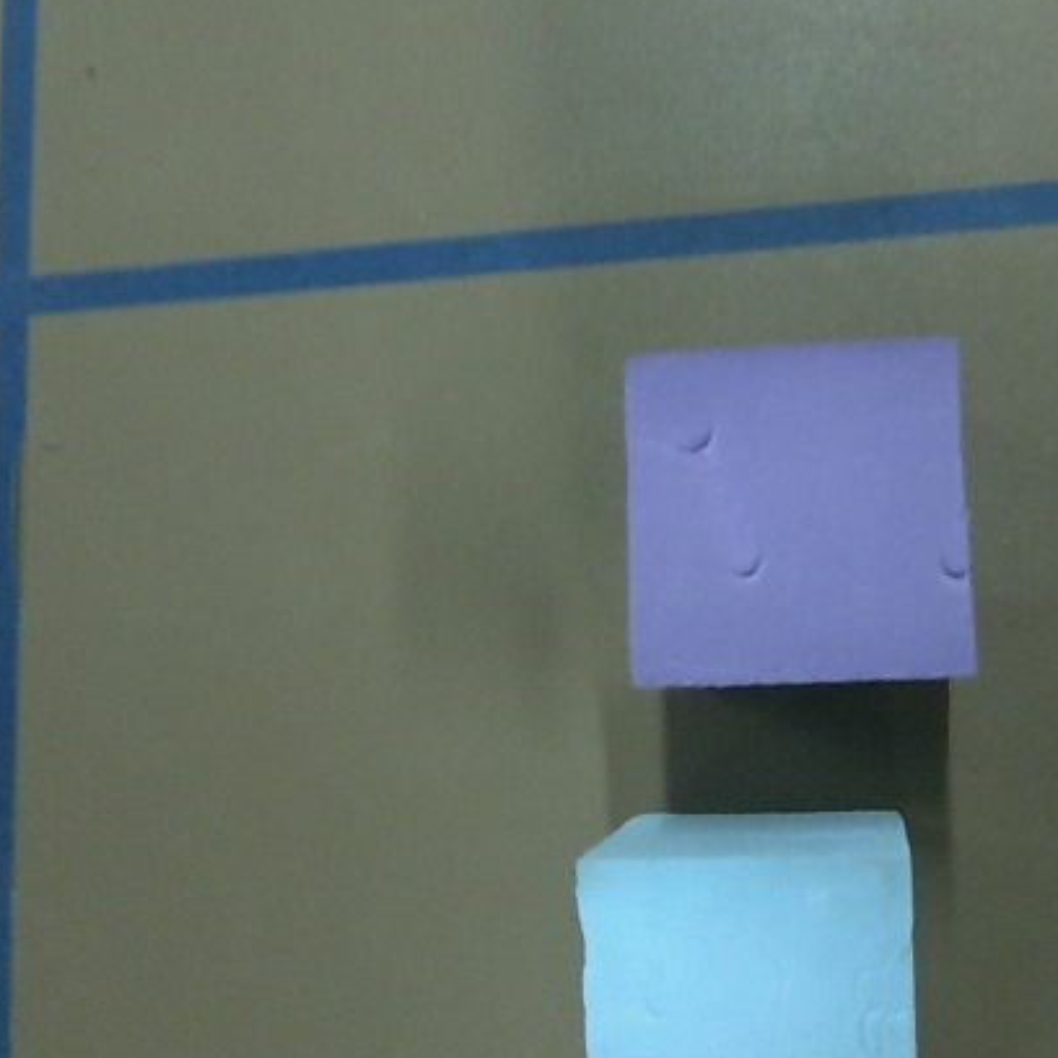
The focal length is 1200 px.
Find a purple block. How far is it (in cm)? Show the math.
Position in the image: (799, 509)
Edge pixels: (626, 522), (965, 508)
Span in pixels = √((965 − 626)² + (522 − 508)²) = 339 px
Actual span ≈ 6.0 cm
Depth = focal length × actual span ÷ span in pixels = 1200 × 6.0 ÷ 339 = 21.2 cm
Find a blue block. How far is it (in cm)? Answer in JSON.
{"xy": [750, 963], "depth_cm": 20.4}
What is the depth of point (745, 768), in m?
0.268
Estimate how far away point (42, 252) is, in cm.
30.5
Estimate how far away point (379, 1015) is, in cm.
27.1
